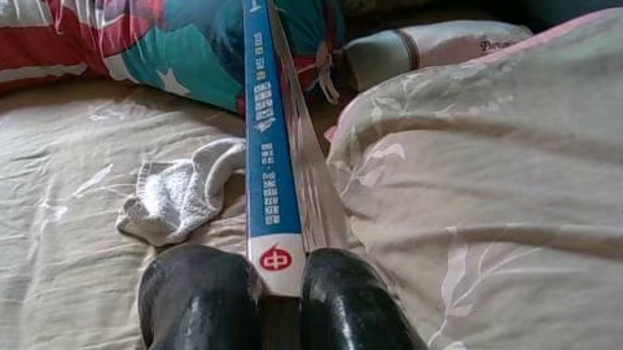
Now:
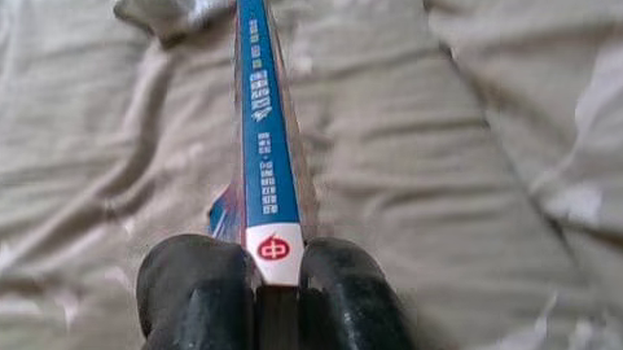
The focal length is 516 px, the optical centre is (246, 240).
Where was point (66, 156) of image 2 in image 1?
[87, 346]
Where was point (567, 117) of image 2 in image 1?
[438, 295]
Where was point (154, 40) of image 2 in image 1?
[150, 249]
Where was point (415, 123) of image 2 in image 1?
hidden
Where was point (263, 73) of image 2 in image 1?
moved
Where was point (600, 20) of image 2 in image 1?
[445, 231]
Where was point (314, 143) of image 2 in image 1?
hidden
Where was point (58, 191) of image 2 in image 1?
out of view
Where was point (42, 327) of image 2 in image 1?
out of view
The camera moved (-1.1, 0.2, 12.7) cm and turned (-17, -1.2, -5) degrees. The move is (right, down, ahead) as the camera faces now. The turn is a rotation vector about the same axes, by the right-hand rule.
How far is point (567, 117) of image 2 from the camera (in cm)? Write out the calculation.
Match in image 1: (438, 295)
Lens distortion: small
Corrected for the turn = (438, 295) rotated by (17, 1.2, 5) degrees = (453, 158)
Parallax in x = 453 − 567 = -114 px
Pixels from centre = 453 − 246 = 207 px
Depth = (focal length × move right − pixels from centre × move ahead) ÷ parallax = (516 × (-1.1) − 207 × 12.7) ÷ (-114) = (-567.6 − 2628.9) ÷ (-114) = -3196.5 ÷ (-114) = 28.0 cm
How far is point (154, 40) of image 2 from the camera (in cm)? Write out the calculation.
Match in image 1: (150, 249)
Lens distortion: small
Corrected for the turn = (150, 249) rotated by (17, 1.2, 5) degrees = (164, 84)
Parallax in y = 84 − 40 = 44 px
Pixels from centre = 84 − 240 = -156 px
Depth = (focal length × move down − pixels from centre × move ahead) ÷ parallax = (516 × 0.2 − (-156) × 12.7) ÷ 44 = (103.2 − (-1981.2)) ÷ 44 = 2084.4 ÷ 44 = 47.4 cm
